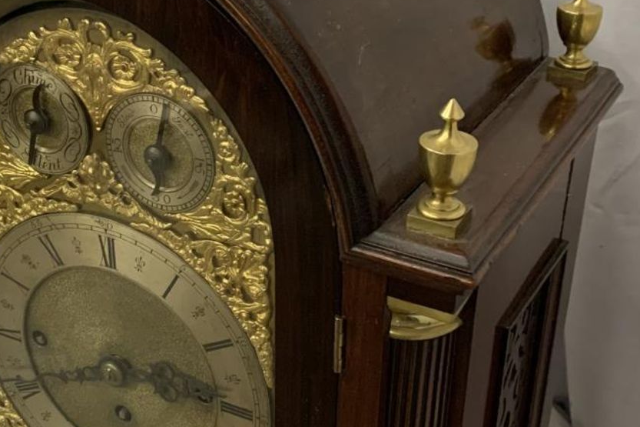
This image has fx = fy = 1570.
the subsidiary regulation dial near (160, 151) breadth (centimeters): 5.9
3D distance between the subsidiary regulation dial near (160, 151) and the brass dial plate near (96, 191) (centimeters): 5.0
